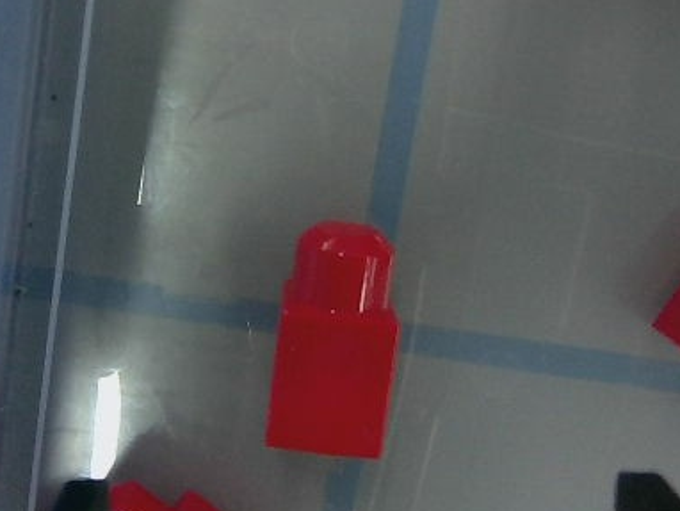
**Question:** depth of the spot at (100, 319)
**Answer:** 0.245 metres

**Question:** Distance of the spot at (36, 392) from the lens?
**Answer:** 0.249 metres

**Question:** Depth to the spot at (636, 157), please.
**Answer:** 0.243 metres

